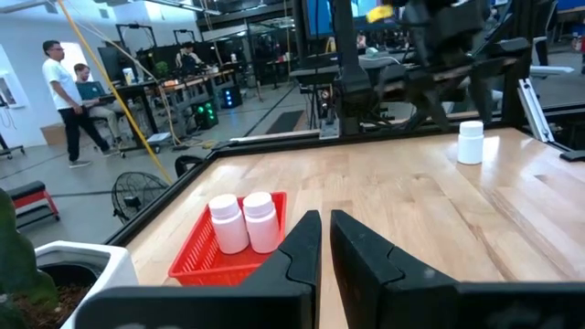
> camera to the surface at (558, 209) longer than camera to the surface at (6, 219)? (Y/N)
Y.
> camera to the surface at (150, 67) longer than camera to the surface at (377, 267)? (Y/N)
Y.
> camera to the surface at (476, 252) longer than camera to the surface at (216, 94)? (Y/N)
N.
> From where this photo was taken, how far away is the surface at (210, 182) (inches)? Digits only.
25.2
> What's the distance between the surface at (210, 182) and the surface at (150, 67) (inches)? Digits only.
158.4
